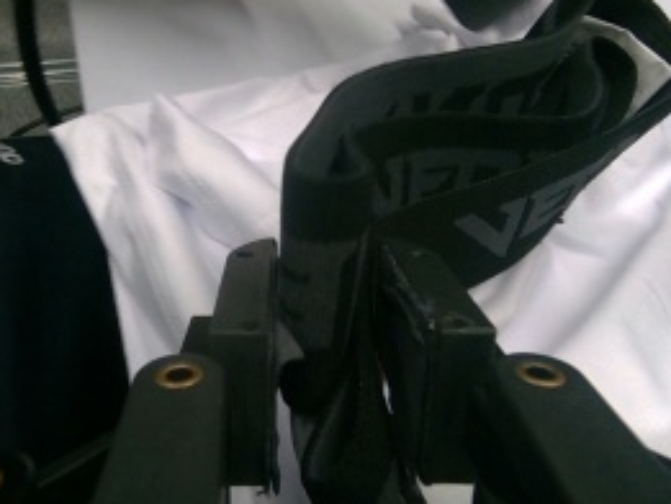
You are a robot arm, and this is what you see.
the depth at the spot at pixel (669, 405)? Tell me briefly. About 0.167 m from the camera.
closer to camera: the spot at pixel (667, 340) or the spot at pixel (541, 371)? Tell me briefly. The spot at pixel (541, 371), I think.
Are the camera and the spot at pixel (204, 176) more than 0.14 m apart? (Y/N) Y
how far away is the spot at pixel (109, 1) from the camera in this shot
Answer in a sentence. I'd say 0.247 m.
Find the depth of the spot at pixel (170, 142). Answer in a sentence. I'd say 0.196 m.
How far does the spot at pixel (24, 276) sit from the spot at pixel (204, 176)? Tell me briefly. Straight line: 0.113 m.
